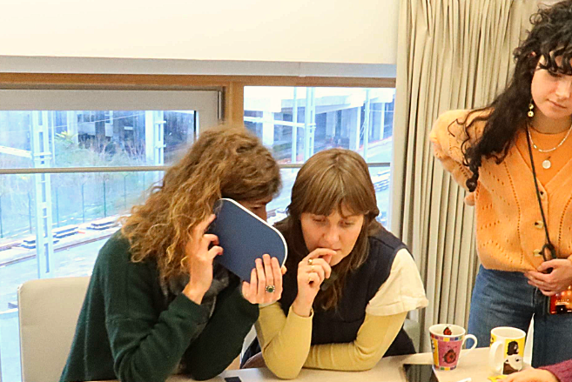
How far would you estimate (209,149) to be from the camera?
6.78ft

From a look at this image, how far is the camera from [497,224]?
245 cm

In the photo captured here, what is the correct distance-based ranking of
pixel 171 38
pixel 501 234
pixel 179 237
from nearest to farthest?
pixel 179 237, pixel 501 234, pixel 171 38

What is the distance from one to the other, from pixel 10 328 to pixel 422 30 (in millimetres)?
2301

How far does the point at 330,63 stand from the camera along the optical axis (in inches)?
146

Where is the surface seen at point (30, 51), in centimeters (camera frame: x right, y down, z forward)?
(-97, -52, 311)

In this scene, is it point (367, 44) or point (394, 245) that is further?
point (367, 44)

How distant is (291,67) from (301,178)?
5.42ft

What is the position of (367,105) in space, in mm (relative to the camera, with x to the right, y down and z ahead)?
(417, -427, 3962)

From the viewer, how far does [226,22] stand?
331 centimetres

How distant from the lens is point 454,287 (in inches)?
147

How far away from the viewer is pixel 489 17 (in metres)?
3.55

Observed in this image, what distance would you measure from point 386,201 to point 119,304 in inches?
87.7

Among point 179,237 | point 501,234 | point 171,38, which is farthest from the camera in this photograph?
point 171,38

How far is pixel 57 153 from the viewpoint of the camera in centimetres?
353

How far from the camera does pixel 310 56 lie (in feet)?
11.3

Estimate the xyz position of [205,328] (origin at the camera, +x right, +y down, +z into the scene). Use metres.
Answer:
(-0.21, 0.36, 2.05)

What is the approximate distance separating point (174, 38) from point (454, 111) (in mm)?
1258

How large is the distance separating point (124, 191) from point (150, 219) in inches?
67.8

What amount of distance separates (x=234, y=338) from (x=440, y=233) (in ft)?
6.12

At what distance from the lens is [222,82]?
3.61 metres

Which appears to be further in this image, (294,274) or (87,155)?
(87,155)

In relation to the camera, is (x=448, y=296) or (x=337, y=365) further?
(x=448, y=296)
